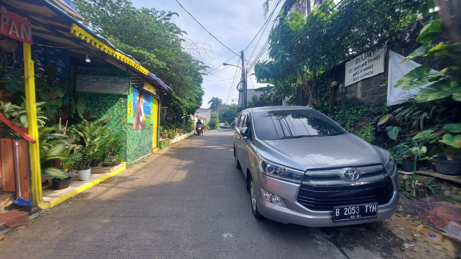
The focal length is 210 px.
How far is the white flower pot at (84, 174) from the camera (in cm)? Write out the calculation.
Opposite edges: (76, 172), (90, 172)
Physical size ~ 30.2 cm
Apparent size = 90 - 76 = 14 px
Depth = focal length * physical size / apparent size = 210 * 30.2 / 14 = 453.0 cm
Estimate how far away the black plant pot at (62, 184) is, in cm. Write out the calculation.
Opposite edges: (52, 183), (71, 181)
Physical size ~ 36.5 cm
Apparent size = sqrt((71 - 52)**2 + (183 - 181)**2) = 19 px
Depth = focal length * physical size / apparent size = 210 * 36.5 / 19 = 403.4 cm
